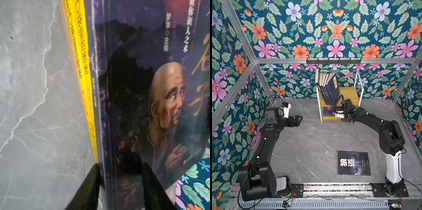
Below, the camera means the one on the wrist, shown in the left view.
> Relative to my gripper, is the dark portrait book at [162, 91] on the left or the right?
Right, judging by the image.
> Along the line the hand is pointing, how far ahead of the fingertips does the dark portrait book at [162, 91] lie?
About 21 millimeters along the axis.
